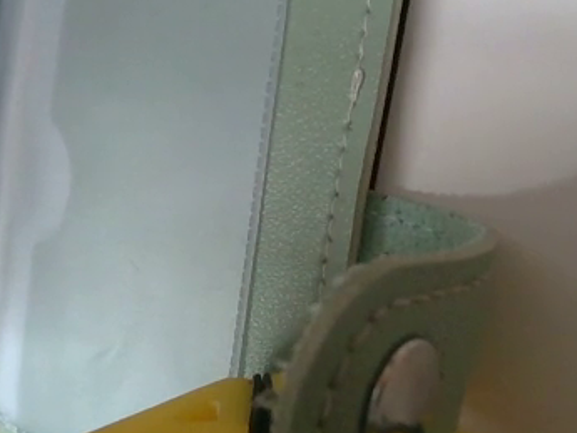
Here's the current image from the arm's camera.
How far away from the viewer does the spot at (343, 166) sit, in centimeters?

8.5

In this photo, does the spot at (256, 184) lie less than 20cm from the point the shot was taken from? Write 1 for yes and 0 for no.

1

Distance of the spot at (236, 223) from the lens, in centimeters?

9.3

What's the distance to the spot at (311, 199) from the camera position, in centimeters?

8.8

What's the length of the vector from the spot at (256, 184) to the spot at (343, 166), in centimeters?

1.3

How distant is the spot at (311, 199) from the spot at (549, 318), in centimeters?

3.2

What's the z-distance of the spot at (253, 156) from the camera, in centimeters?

9.1

